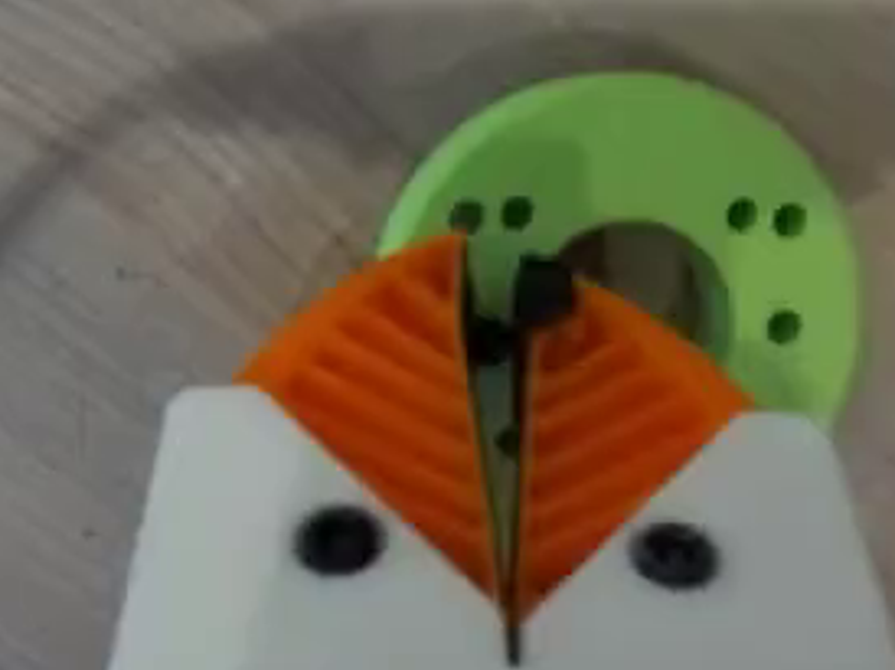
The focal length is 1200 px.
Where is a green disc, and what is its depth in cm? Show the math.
Position in the image: (609, 148)
Opposite edges: (441, 147), (856, 287)
Apparent size = √((856 − 441)² + (287 − 147)²) = 438 px
True size ≈ 7.4 cm
Depth = focal length × true size ÷ apparent size = 1200 × 7.4 ÷ 438 = 20.3 cm
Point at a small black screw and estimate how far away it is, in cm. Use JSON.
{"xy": [674, 553], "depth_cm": 14.1}
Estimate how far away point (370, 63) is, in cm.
22.2
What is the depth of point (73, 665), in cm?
23.2
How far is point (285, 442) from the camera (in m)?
0.155
